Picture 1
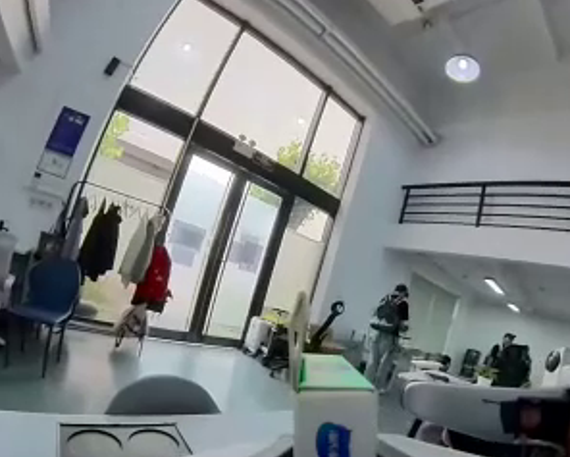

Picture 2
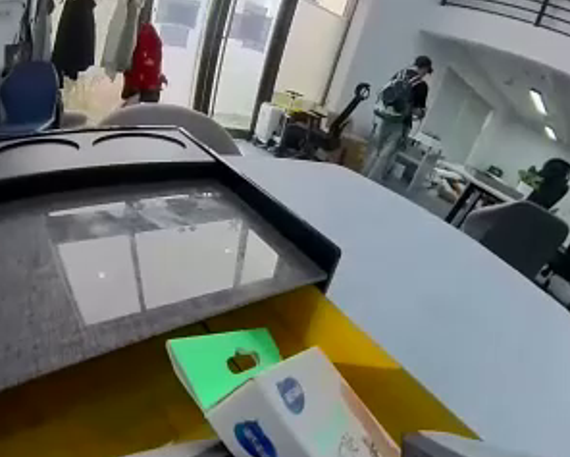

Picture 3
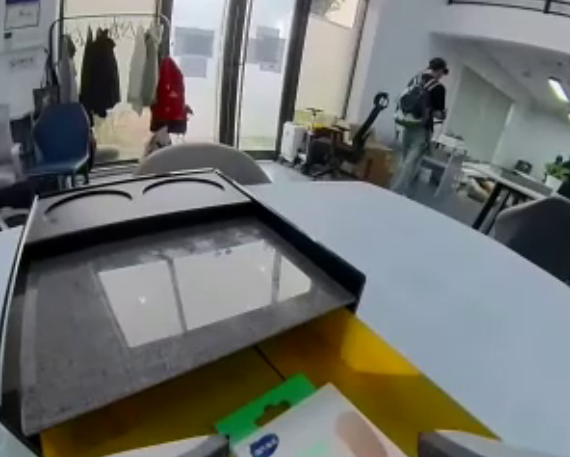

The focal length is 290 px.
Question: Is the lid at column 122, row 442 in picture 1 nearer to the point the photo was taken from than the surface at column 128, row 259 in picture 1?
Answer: Yes

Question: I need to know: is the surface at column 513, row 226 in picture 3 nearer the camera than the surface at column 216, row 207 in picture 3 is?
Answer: No

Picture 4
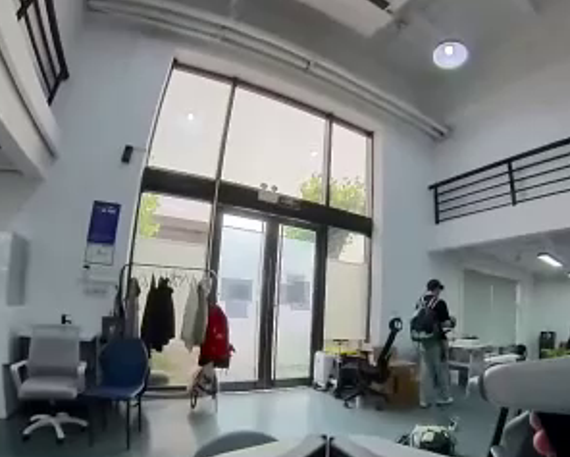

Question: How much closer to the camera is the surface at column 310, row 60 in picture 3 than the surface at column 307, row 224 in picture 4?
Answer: 0.73m

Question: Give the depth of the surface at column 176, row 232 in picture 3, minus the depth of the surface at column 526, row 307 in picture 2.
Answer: -0.08m

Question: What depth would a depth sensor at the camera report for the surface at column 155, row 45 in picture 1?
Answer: About 3.46m

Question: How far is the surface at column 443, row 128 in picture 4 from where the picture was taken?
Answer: About 5.42m

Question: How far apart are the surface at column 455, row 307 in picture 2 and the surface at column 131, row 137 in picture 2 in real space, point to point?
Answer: About 0.39m

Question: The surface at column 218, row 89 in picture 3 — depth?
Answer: About 3.48m

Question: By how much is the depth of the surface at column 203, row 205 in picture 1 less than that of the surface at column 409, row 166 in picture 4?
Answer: 1.51m

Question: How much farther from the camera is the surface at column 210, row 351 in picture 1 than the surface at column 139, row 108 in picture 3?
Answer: 1.07m

